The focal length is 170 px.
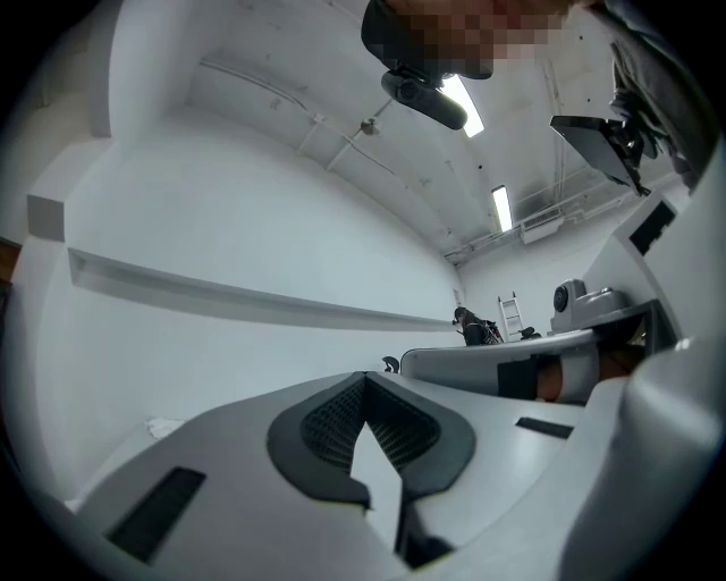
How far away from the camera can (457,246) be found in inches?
134.02

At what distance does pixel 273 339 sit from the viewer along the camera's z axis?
1.000 m

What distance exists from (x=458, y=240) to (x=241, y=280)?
3865 millimetres

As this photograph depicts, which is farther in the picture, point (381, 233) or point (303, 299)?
point (381, 233)

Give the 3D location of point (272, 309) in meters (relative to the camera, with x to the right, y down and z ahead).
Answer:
(-0.604, 0.126, 1.054)

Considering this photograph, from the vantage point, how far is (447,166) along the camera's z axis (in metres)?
1.904

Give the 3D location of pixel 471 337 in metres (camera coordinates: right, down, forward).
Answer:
(1.225, 0.541, 1.730)

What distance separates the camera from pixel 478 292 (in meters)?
3.662

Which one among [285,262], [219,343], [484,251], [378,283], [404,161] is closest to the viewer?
[219,343]

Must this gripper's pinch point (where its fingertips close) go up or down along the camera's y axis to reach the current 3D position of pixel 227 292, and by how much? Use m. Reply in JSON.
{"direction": "up", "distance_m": 0.042}

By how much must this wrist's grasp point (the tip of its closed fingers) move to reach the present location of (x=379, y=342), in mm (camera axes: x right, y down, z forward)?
(146, 461, 1537)

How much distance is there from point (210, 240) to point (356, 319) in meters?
1.248

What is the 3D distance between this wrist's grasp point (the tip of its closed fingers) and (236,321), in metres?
1.090

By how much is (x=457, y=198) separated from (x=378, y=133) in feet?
6.054

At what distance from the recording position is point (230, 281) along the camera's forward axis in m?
0.788

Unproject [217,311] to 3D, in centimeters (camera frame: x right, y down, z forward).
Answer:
(-84.8, 12.3, 80.9)

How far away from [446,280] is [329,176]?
9.213ft

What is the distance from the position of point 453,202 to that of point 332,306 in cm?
262.4

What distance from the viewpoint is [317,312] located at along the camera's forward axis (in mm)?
1282

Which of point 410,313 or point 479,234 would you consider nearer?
point 410,313

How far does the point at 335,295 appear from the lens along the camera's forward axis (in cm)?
126.4

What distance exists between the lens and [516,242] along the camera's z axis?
307.8 centimetres

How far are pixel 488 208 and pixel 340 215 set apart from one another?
9.167 ft

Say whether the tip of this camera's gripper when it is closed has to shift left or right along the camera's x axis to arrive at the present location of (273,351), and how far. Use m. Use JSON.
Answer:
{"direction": "left", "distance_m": 0.577}

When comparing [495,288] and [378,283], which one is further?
[495,288]

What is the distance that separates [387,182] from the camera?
1960 millimetres

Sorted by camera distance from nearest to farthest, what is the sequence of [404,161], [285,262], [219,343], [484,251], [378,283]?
[219,343] < [285,262] < [378,283] < [404,161] < [484,251]
